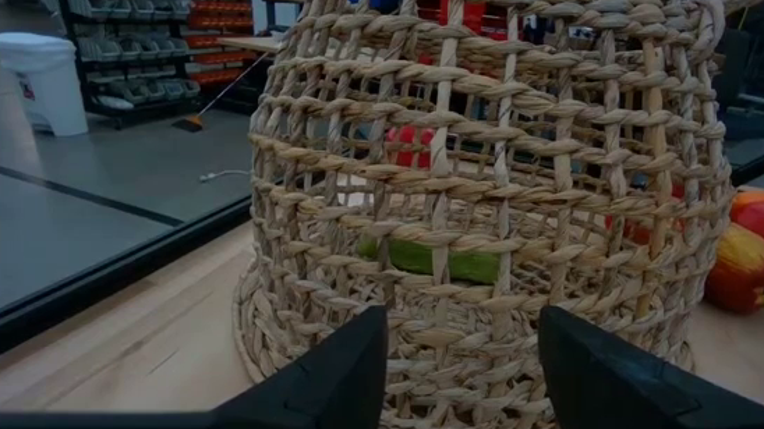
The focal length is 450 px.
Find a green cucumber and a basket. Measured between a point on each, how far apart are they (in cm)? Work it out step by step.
Green cucumber: at (473, 266), depth ≈ 20.9 cm
Basket: at (501, 156), depth ≈ 19.1 cm
Gap across the image ≈ 4.8 cm
Depth gap = 20.9 − 19.1 = 1.8 cm
Straight-line distance = √(gap across the image² + depth gap²) = √(4.8² + 1.8²) = 5.1 cm
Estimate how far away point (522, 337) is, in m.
0.21
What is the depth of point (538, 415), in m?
0.23
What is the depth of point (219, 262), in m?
0.42
